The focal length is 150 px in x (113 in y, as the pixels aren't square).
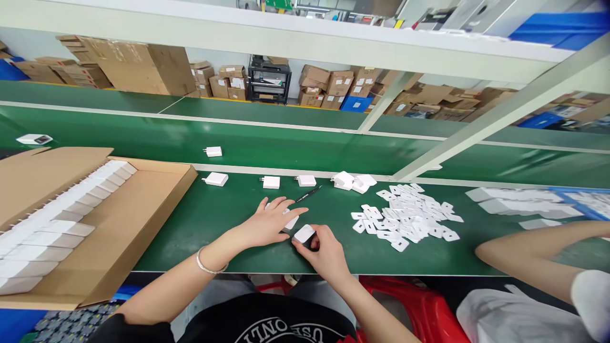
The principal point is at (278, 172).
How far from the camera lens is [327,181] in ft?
1.744

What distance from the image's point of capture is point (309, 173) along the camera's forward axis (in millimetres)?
521

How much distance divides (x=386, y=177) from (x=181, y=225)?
0.713 metres

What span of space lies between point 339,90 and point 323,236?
10.220 feet

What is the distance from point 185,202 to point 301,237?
34.2cm

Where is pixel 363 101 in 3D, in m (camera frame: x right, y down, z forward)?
(1.551, -1.709, 2.755)

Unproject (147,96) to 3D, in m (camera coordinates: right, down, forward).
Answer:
(-0.862, -0.659, 0.991)

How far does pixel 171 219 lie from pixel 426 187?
2.898 feet

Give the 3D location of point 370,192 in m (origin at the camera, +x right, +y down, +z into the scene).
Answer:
(0.322, 0.091, 0.528)

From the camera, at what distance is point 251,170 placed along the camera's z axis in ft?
1.633

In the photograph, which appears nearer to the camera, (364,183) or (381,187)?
(364,183)

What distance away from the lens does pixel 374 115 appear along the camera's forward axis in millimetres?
769

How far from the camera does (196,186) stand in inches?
18.94

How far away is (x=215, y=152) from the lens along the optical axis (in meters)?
0.583

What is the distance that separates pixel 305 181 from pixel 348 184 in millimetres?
146

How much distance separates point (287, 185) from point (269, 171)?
0.084 metres

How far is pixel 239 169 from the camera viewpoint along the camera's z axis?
1.650 ft

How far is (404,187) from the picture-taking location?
1.846 ft

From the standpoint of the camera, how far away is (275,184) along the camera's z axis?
1.606ft
